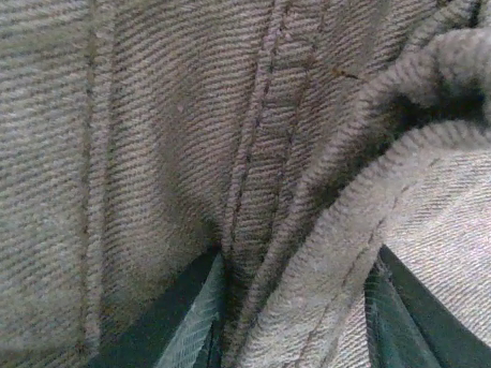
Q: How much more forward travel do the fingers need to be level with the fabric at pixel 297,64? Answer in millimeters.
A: 8 mm
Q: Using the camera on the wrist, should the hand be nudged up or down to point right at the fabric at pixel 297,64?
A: up
